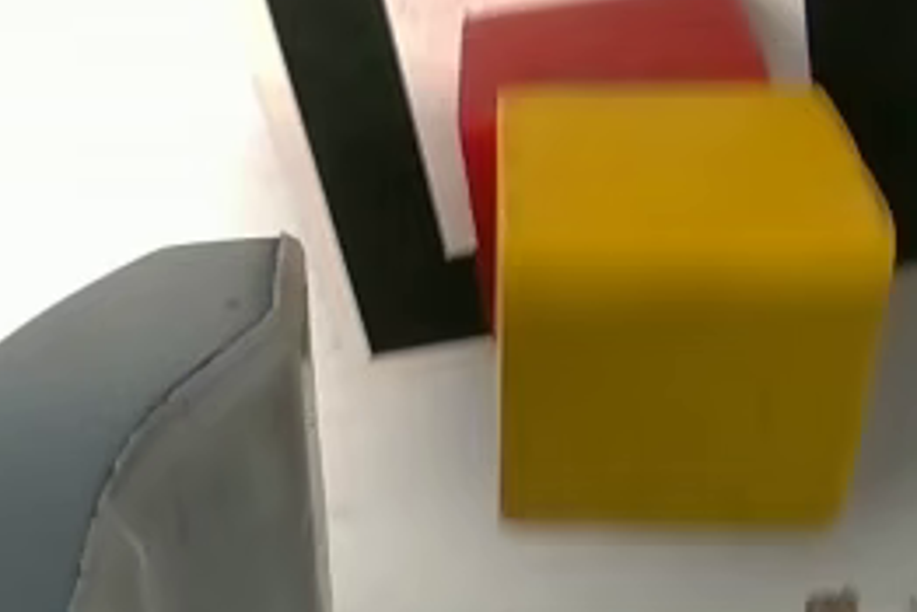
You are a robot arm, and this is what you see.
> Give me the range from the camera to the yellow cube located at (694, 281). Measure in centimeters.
14.3 cm
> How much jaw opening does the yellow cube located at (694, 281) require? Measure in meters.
0.040 m
